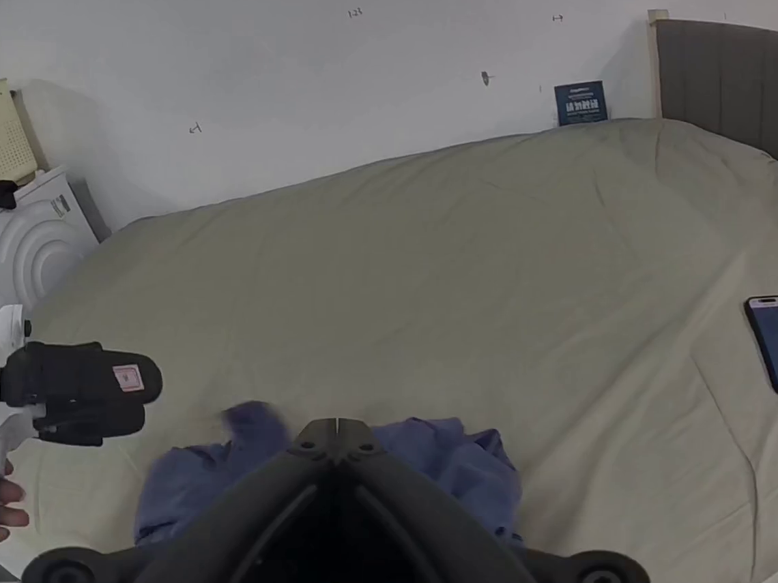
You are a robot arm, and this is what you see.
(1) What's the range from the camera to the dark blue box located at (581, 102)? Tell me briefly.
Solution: 1.03 meters or so.
